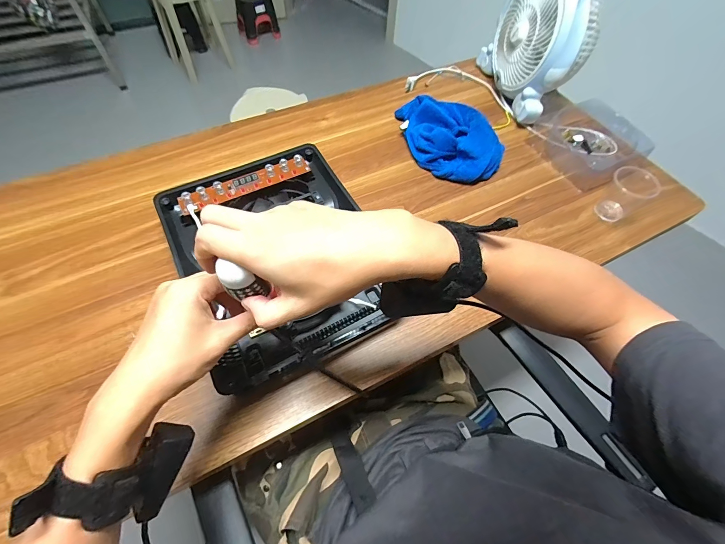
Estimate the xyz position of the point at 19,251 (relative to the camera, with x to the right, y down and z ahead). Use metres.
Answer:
(-0.524, -0.031, 0.509)

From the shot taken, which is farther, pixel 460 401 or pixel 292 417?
pixel 460 401

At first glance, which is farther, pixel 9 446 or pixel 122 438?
pixel 9 446

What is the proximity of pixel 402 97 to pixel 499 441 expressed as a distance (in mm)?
697

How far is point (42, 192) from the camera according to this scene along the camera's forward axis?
564mm

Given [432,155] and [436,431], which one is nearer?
[436,431]

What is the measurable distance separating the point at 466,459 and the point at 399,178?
0.463 m

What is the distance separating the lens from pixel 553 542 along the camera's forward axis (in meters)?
0.240

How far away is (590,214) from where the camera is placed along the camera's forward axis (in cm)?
58.4

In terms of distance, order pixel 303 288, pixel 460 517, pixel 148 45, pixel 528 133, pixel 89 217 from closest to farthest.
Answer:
pixel 303 288 < pixel 460 517 < pixel 89 217 < pixel 528 133 < pixel 148 45

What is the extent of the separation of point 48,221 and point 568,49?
953 mm

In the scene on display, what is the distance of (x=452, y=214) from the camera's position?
22.93 inches

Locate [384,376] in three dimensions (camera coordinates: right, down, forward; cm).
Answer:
(2.9, 14.0, 44.4)

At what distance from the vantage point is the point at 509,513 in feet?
0.943

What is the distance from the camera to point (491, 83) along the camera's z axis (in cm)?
79.3

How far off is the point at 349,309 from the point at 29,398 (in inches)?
16.07

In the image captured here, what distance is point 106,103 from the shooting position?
2.007 metres

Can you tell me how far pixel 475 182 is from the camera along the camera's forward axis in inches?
24.34

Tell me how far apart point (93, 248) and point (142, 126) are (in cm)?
218.7

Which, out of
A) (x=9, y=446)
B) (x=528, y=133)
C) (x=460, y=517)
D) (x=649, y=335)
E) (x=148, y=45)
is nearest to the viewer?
(x=649, y=335)

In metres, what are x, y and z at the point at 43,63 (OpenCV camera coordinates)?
(-1.773, -1.156, 1.849)

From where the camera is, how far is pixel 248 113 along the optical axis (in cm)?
122.1

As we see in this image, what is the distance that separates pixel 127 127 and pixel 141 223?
2114 mm
